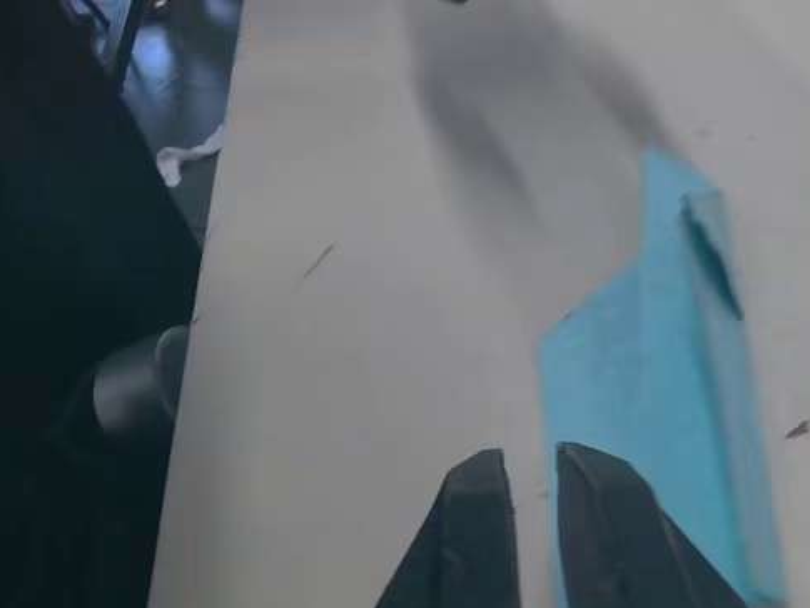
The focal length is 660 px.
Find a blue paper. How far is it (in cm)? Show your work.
Pixel: (647, 368)
Opposite edges: (543, 391), (751, 372)
Span in the image = sqrt((751 - 543)^2 + (391 - 372)^2) = 209 px
True span ≈ 5.3 cm
Distance from the camera = focal length * true span / span in the image = 660 * 5.3 / 209 = 16.7 cm
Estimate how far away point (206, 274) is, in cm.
22.5
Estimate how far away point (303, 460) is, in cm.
17.5
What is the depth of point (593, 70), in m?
0.25
